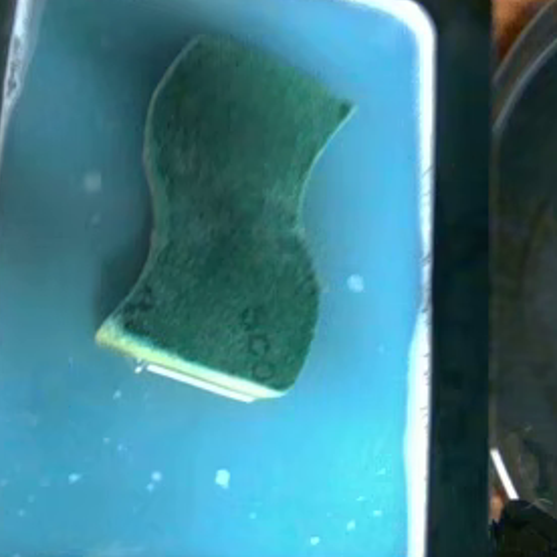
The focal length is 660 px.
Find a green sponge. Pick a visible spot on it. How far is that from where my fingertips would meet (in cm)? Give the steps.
Where the fingertips would meet: at (229, 534), depth ≈ 9.5 cm
Green sponge: at (214, 317), depth ≈ 21.8 cm
Ahead = object depth - fingertip depth = 21.8 - 9.5 = 12.3 cm
Right of the fingertips ≈ -0.6 cm
Down from the fingertips ≈ -2.8 cm
Straight-line distance = sqrt(ahead^2 + right^2 + down^2) = sqrt(12.3^2 + (-0.6)^2 + (-2.8)^2) = 12.6 cm
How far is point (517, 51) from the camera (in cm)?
28.2
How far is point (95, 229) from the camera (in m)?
0.24
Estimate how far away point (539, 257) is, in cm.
28.7
